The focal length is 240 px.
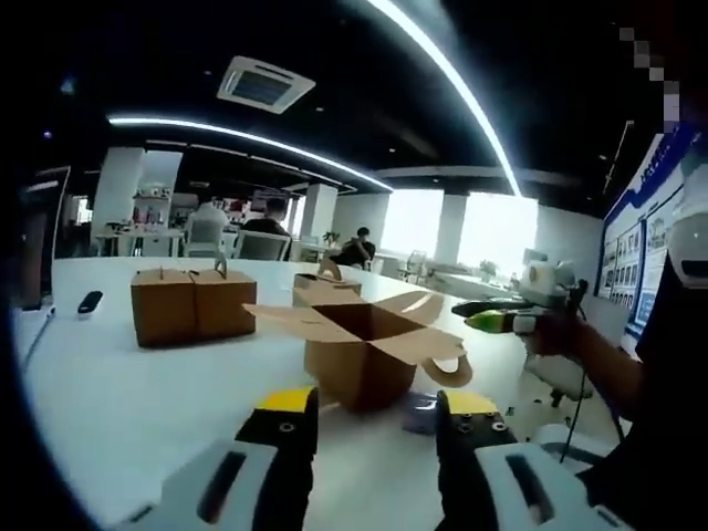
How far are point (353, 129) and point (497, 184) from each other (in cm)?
286.7

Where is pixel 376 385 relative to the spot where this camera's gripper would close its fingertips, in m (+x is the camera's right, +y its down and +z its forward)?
(0.008, 0.049, 0.092)

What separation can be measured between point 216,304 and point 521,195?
4.619m

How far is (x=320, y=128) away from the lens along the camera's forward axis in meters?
2.980

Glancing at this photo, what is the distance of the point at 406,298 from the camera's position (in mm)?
332

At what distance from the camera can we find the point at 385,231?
216.02 inches

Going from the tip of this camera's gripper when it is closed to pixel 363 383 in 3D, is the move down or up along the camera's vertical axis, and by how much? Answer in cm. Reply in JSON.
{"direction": "down", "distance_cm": 4.2}

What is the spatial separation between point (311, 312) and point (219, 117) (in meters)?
3.901

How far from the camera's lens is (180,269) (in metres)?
0.606

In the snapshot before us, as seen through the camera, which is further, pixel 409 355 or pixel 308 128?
pixel 308 128

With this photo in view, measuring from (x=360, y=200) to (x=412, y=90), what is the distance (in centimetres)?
385.3

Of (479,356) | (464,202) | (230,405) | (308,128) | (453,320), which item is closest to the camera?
(230,405)

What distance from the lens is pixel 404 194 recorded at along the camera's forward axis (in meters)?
5.169

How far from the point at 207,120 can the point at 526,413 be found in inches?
168.98

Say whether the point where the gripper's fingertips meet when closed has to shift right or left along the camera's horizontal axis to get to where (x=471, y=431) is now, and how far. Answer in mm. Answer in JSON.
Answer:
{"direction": "right", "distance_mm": 37}

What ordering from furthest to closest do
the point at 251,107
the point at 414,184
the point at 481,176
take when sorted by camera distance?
1. the point at 414,184
2. the point at 481,176
3. the point at 251,107

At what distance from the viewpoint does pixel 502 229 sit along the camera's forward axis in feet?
12.442

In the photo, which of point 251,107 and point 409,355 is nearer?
point 409,355

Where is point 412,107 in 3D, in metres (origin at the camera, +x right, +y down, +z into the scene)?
(0.501, -2.150, 2.220)

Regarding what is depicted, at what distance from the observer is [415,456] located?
156mm

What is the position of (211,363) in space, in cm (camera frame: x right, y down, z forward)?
(-19.0, 9.4, 22.0)

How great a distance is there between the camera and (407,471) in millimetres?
138

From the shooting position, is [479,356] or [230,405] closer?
[230,405]

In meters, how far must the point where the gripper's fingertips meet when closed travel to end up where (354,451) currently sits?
0.091

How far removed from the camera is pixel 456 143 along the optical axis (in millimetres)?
2887

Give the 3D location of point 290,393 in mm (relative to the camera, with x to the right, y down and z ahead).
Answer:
(-38, 51, 97)

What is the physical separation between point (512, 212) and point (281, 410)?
4.660 metres
